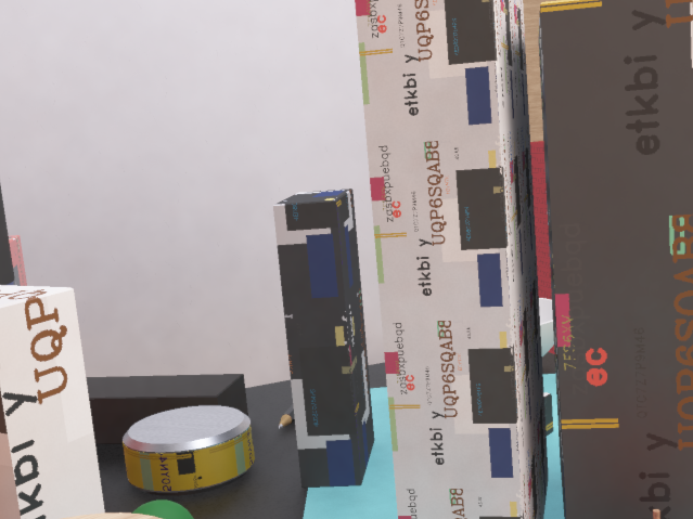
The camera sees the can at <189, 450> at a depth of 23.3 inches.
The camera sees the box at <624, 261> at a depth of 15.5 inches.
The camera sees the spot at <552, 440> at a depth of 25.0 inches.
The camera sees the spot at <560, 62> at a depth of 15.2 inches.
